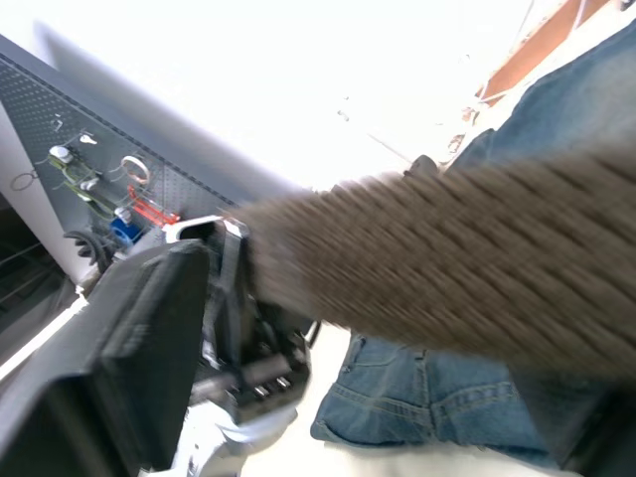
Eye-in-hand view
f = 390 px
From the camera, how far is the point at (411, 326) in inches? Format: JSON -> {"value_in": 2.7}
depth of the strap located at (447, 257)
In inches, please. Format: JSON -> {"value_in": 2.4}
Would you say the point at (359, 393) lies more than 9.3 in from where the camera is? Format: JSON -> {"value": true}
Who's farther from the camera here, the point at (413, 458) or the point at (212, 353)? Format: JSON -> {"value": "point at (413, 458)"}
depth of the point at (594, 98)
In inches, please. Format: JSON -> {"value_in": 13.0}
